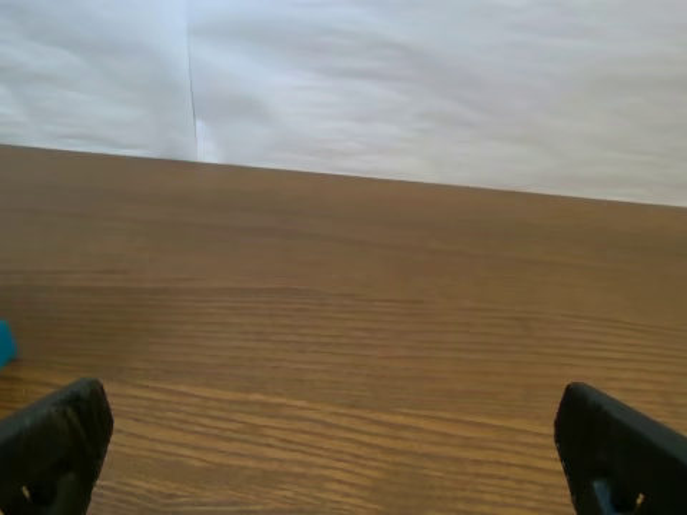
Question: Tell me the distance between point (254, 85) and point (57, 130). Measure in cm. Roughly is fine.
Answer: 29 centimetres

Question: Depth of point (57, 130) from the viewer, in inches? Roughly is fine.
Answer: 25 inches

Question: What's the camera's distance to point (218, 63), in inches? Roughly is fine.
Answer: 22 inches

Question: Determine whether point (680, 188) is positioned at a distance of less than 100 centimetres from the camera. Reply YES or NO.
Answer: YES

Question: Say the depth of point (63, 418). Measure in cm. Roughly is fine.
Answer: 8 centimetres

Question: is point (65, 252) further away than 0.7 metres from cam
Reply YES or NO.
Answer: NO

